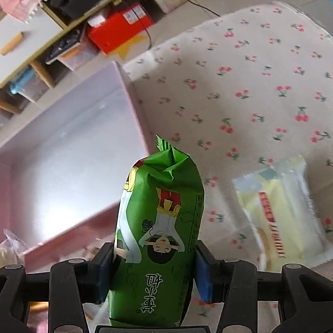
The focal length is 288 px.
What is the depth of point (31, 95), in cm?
115.3
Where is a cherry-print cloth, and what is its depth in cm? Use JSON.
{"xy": [287, 86], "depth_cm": 25.6}
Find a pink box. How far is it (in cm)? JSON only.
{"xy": [64, 152], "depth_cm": 37.8}
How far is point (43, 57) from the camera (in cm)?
102.2
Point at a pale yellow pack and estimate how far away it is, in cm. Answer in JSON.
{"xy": [284, 211], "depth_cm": 20.1}
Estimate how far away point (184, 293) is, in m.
0.114
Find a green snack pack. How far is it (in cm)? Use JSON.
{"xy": [160, 225], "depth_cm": 11.5}
